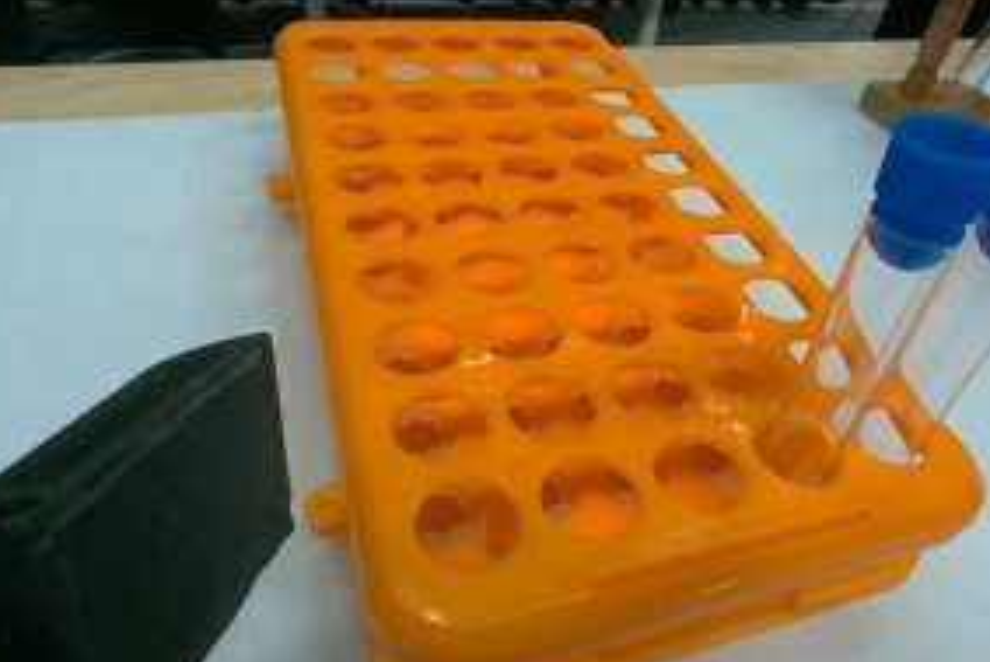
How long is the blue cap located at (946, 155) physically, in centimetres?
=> 2.3
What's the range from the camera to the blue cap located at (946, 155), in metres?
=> 0.105
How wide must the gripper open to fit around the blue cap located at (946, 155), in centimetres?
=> 1.5
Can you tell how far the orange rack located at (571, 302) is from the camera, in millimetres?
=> 178
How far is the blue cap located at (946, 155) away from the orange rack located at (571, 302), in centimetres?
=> 9.2
